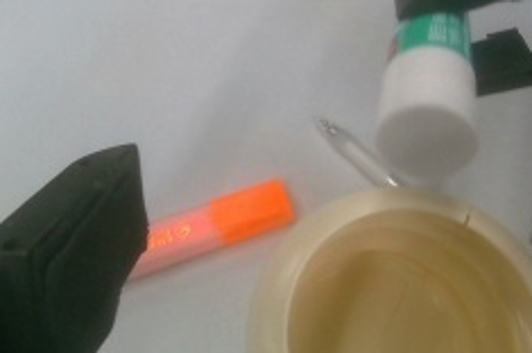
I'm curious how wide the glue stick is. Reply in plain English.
Somewhere near 2.9 centimeters.
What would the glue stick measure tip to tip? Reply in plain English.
I'd say 5.5 centimeters.
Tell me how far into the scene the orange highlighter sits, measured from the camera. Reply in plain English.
Maybe 24.8 centimeters.
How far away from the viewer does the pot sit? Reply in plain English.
About 24.1 centimeters from the camera.
